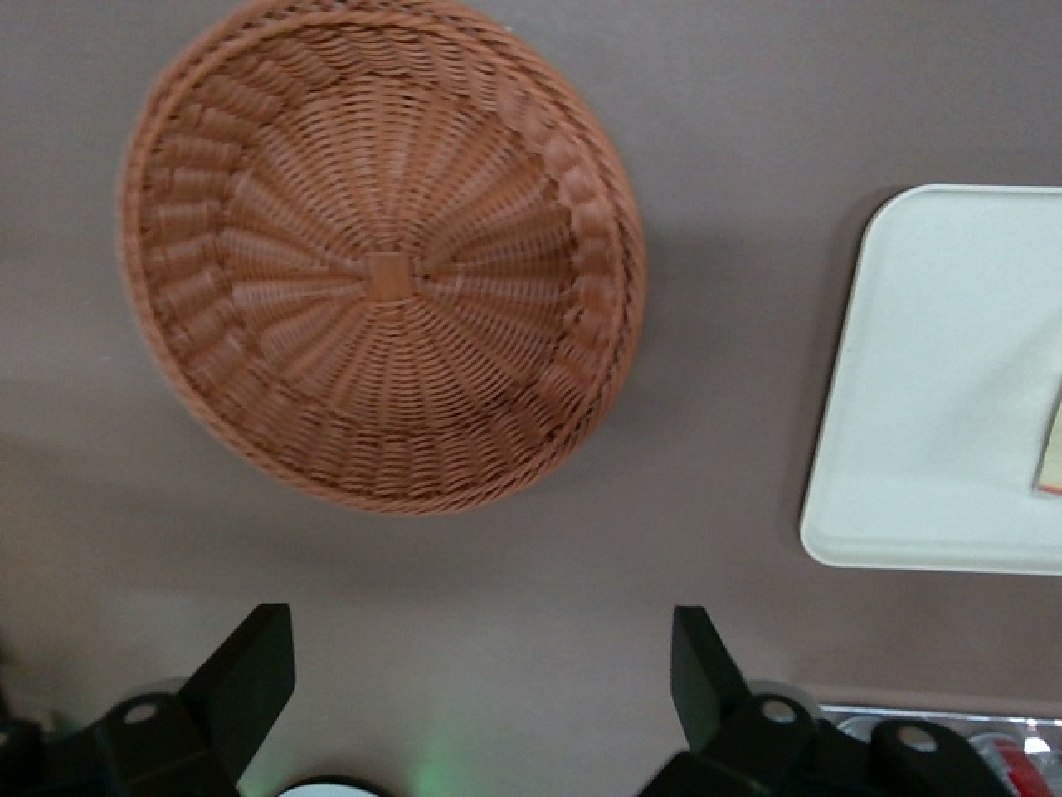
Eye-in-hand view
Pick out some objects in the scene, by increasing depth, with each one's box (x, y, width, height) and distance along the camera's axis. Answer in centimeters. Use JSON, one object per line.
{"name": "brown wicker basket", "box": [121, 0, 524, 515], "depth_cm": 39.1}
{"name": "white tray", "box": [801, 186, 261, 389], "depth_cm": 41.8}

